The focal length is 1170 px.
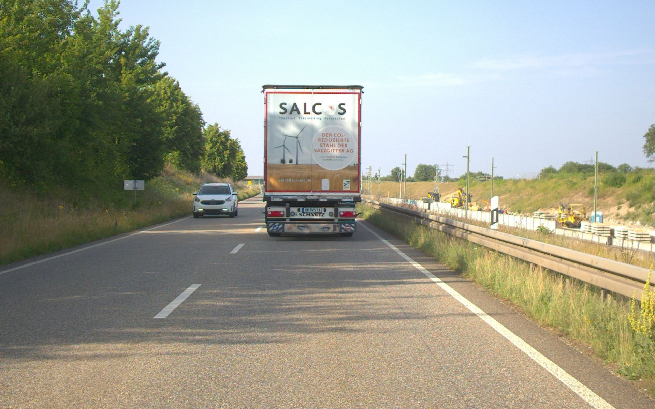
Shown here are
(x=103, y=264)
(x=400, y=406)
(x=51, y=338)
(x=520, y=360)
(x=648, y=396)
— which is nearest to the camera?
(x=400, y=406)

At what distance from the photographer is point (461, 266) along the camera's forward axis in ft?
68.2

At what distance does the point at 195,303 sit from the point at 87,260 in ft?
30.3

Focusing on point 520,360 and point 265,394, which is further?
point 520,360

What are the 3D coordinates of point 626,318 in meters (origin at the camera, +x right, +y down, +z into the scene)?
(2.62, 1.02, 10.16)

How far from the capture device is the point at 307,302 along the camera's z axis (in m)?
15.1

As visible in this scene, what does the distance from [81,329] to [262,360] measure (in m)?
2.94

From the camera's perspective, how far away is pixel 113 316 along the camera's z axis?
44.2 ft

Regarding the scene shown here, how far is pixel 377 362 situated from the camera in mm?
10040

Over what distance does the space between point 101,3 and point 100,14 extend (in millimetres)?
2002

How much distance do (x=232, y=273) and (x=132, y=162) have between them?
44152 millimetres

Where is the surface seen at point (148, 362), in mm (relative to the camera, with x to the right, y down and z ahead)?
(-1517, 1387, 10031)

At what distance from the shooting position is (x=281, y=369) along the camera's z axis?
32.0 feet

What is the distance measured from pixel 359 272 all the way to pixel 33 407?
12.3 metres

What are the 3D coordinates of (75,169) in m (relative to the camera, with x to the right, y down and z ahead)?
(-10.59, -1.31, 49.64)

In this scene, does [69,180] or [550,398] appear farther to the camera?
[69,180]

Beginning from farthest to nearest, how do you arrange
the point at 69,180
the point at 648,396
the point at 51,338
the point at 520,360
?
1. the point at 69,180
2. the point at 51,338
3. the point at 520,360
4. the point at 648,396

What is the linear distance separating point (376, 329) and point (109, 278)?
770 cm

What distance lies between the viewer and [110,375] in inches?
368

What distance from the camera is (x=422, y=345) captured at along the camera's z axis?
36.9 ft

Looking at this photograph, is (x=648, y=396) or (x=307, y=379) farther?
(x=307, y=379)

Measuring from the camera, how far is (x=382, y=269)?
20949 mm

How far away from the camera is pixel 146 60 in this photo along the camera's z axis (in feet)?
194
